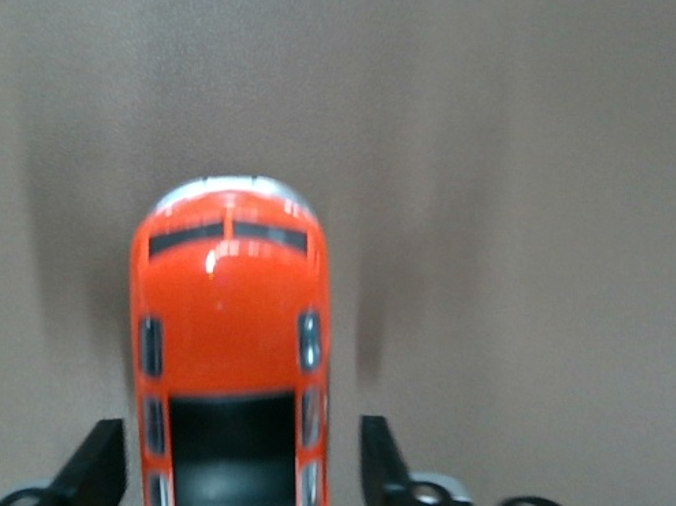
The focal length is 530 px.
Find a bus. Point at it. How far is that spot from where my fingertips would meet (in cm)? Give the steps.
Where the fingertips would meet: pixel (244, 439), depth ≈ 16.4 cm
Bus: pixel (228, 254), depth ≈ 12.5 cm
Ahead = object depth - fingertip depth = 12.5 - 16.4 = -3.9 cm
Right of the fingertips ≈ -0.1 cm
Down from the fingertips ≈ -5.9 cm
Distance = sqrt(ahead^2 + right^2 + down^2) = sqrt((-3.9)^2 + (-0.1)^2 + (-5.9)^2) = 7.1 cm
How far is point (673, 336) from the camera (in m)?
0.17
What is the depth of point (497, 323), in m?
0.17
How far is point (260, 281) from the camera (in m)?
0.13
